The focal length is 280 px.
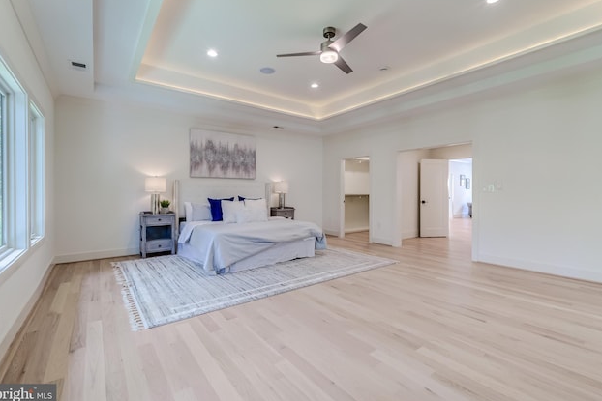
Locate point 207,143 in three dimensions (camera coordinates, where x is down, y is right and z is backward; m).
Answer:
(-1.15, -1.89, -5.63)

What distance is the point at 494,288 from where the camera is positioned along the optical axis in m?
3.33

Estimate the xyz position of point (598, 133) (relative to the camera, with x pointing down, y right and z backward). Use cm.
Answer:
(-84, 375, -355)

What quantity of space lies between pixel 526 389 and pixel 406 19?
344 centimetres

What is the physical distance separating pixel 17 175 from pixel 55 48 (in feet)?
4.69

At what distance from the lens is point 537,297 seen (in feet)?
10.0

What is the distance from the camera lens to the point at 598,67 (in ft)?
11.3

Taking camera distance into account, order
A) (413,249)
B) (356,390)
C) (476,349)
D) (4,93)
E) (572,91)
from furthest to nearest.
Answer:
(413,249) → (572,91) → (4,93) → (476,349) → (356,390)

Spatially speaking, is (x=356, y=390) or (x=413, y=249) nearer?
(x=356, y=390)

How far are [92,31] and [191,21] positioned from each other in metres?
0.97

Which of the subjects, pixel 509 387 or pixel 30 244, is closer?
pixel 509 387

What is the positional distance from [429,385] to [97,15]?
3.93 metres

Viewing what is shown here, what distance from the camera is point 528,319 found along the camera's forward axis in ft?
8.26

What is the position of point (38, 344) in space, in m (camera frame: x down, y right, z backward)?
(1.05, -1.92, -2.04)

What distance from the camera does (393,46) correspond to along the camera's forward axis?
372 centimetres

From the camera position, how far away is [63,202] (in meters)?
4.36

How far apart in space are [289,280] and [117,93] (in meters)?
3.94

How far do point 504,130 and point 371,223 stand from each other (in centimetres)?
309

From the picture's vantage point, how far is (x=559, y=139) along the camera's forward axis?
3.83m

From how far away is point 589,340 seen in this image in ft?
7.08

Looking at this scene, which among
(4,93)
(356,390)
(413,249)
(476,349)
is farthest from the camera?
(413,249)

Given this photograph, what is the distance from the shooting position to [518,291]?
323cm

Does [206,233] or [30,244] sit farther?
[206,233]
